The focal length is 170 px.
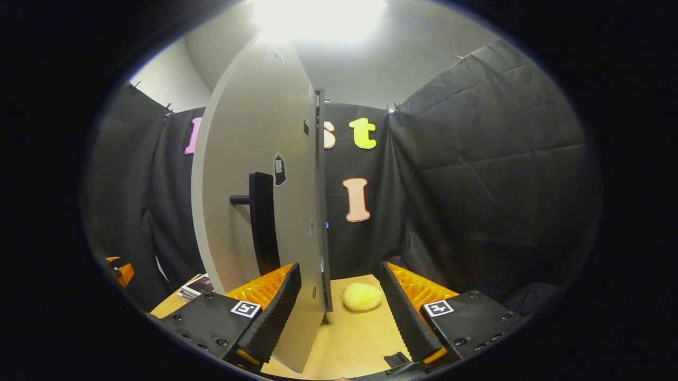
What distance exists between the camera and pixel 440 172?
2.331 feet

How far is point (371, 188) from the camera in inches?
41.45

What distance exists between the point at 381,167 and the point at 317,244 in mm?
821

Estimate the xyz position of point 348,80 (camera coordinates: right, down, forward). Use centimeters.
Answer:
(7.6, -114.8, 116.6)

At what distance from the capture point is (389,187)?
105.9 centimetres

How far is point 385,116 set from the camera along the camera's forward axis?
113.7 cm

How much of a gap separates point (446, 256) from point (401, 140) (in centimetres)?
82.4

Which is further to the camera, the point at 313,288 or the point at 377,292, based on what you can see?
the point at 377,292

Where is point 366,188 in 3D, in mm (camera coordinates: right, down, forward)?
(170, -43, 1049)

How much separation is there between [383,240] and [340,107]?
1094 millimetres

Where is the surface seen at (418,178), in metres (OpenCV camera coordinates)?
(0.443, -0.103, 0.877)

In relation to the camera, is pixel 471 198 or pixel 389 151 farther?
pixel 389 151

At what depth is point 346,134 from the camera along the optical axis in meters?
1.06

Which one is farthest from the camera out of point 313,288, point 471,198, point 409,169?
point 409,169

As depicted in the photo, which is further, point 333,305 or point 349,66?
point 349,66

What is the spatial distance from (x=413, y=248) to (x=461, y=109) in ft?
3.02

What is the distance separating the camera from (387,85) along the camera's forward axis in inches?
46.11

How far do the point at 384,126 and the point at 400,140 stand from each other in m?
0.22

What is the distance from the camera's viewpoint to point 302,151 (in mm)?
332

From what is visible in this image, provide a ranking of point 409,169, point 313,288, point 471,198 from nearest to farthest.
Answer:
point 313,288 < point 471,198 < point 409,169

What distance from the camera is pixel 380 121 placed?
112.4 cm

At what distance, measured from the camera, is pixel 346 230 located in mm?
1002

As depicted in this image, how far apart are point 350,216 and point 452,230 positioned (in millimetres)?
592
